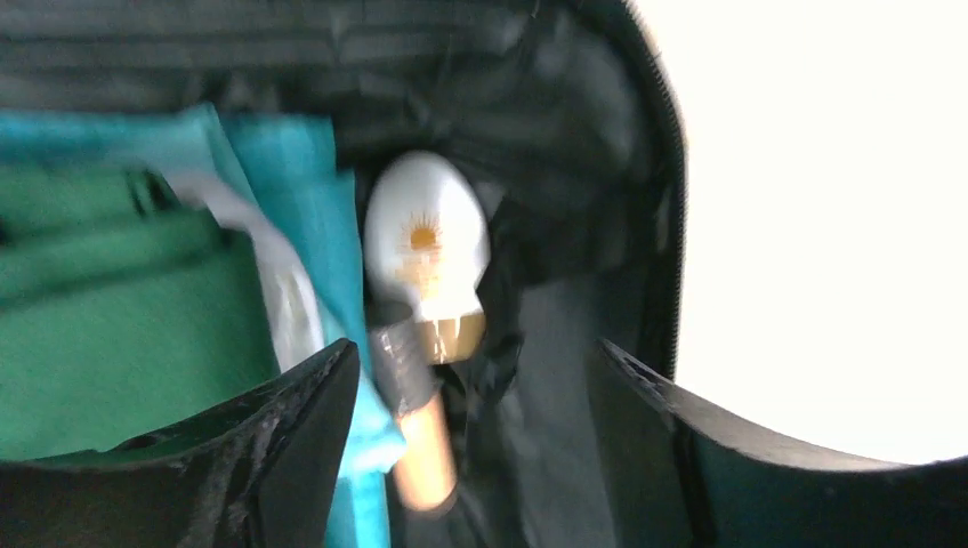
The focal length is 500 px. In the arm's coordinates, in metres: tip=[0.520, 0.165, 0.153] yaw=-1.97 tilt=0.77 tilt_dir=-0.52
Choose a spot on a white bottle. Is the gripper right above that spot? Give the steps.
White bottle: pixel (425, 244)
Spot straight below the gripper: (452, 302)
Error right in the image ≈ -0.014 m
Error up in the image ≈ 0.027 m
Image right, in the arm's axes = (cos(yaw), sin(yaw)) = (cos(-1.97), sin(-1.97)) = (-0.389, -0.921)
Image up, in the arm's axes = (-sin(yaw), cos(yaw)) = (0.921, -0.389)
Move = error right * image right + error up * image up = -0.014 * (-0.389, -0.921) + 0.027 * (0.921, -0.389) = (0.030, 0.002) m
New position = tip + move = (0.520, 0.165) + (0.030, 0.002) = (0.550, 0.167) m
Distance to move = sqrt(0.030^2 + 0.002^2) = 0.030 m
Lined up (within 0.02 m)? 0.030 >= 0.02, so no
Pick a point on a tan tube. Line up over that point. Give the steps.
Tan tube: pixel (425, 462)
Spot straight below the gripper: (452, 302)
Error right in the image ≈ -0.014 m
Error up in the image ≈ -0.080 m
Image right, in the arm's axes = (cos(yaw), sin(yaw)) = (cos(-1.97), sin(-1.97)) = (-0.389, -0.921)
Image up, in the arm's axes = (-sin(yaw), cos(yaw)) = (0.921, -0.389)
Move = error right * image right + error up * image up = -0.014 * (-0.389, -0.921) + (-0.080) * (0.921, -0.389) = (-0.068, 0.044) m
New position = tip + move = (0.520, 0.165) + (-0.068, 0.044) = (0.452, 0.209) m
Distance to move = sqrt((-0.068)^2 + 0.044^2) = 0.081 m
Lined up before moving (within 0.02 m)? 0.081 >= 0.02, so no
